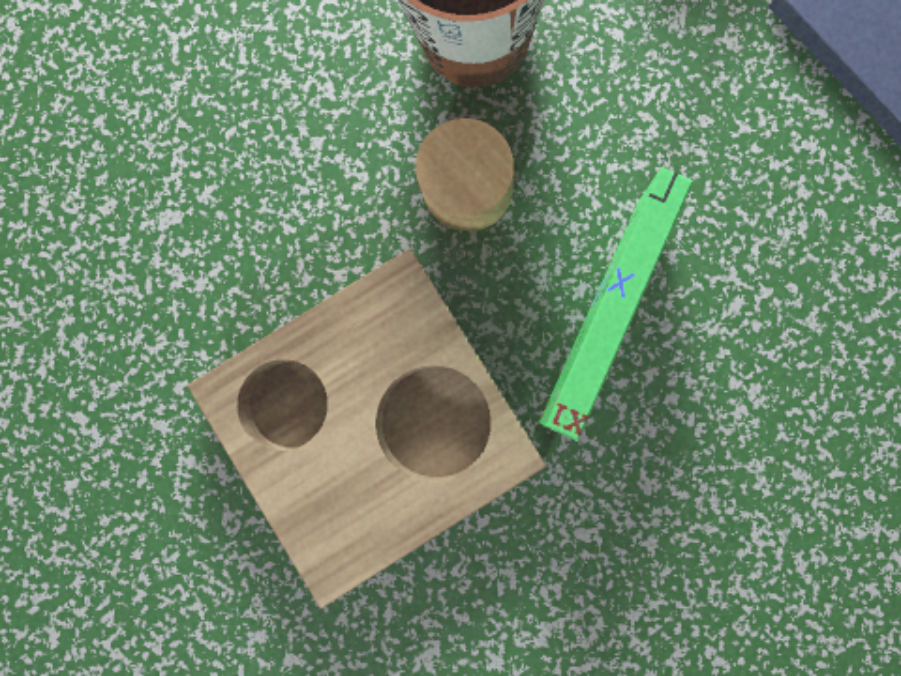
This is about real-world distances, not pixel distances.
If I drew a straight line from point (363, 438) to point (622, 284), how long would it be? roughly 0.112 m
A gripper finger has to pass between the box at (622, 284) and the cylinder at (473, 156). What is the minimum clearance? roughly 0.047 m
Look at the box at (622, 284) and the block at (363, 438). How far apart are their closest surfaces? roughly 0.007 m
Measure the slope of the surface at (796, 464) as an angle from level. roughly 0 degrees
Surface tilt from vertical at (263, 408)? roughly 90 degrees
